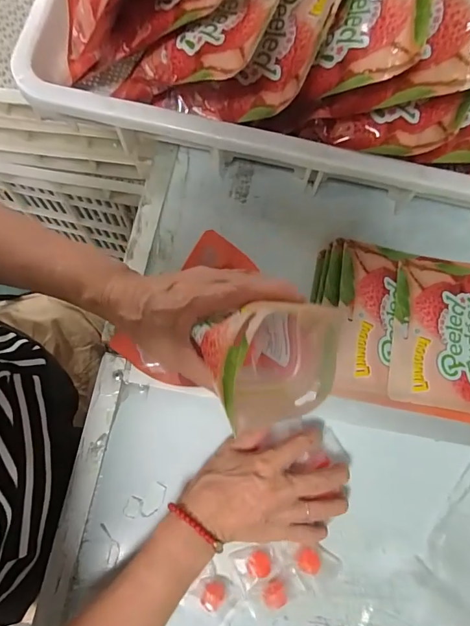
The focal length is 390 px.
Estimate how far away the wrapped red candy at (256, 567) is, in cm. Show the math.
Opposite edges: (233, 567), (272, 554)
True size: about 3.8 cm
Apparent size = sqrt((272 - 233)^2 + (567 - 554)^2) = 41 px
Distance = focal length * true size / apparent size = 390 * 3.8 / 41 = 36.1 cm
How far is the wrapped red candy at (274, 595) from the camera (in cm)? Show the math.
Opposite edges: (275, 577), (275, 609)
True size: about 2.8 cm
Apparent size = 609 - 577 = 32 px
Distance = focal length * true size / apparent size = 390 * 2.8 / 32 = 34.1 cm
